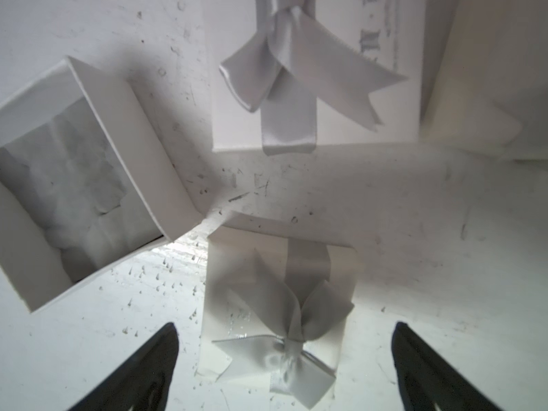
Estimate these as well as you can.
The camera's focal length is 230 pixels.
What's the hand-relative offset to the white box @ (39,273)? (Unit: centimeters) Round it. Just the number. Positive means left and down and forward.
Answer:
[11, -1, 2]
